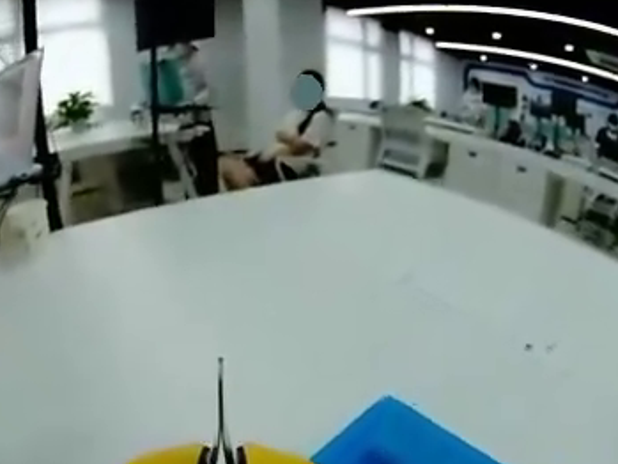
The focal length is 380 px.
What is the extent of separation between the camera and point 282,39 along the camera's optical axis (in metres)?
3.751

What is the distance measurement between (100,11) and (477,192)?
424.5 centimetres

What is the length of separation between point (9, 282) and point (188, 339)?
0.306 metres

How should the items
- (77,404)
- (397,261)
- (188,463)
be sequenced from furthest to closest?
(397,261)
(77,404)
(188,463)

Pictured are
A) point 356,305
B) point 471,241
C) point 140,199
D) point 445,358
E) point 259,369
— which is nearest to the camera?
point 259,369

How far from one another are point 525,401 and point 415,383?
0.403 feet

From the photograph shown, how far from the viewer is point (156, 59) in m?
1.567

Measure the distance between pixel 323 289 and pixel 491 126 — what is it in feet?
17.620

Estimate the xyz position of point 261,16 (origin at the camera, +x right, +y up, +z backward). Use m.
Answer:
(-0.402, 2.453, -3.749)

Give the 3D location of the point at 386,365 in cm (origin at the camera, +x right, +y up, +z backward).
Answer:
(8.0, -12.6, -34.3)

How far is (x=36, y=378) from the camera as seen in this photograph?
0.259 meters

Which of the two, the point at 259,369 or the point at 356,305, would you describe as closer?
the point at 259,369

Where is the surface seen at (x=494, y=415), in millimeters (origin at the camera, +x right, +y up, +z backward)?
(181, -157, -285)

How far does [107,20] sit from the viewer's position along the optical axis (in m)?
3.398

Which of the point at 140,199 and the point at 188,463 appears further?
the point at 140,199

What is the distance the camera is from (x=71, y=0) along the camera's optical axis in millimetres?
3037

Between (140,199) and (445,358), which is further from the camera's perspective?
(140,199)

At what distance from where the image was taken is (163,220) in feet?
2.144

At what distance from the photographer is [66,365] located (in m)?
0.284

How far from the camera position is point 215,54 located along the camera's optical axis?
4331mm

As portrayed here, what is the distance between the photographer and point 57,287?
407 mm

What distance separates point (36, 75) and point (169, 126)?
1699 mm

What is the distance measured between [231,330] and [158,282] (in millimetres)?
139
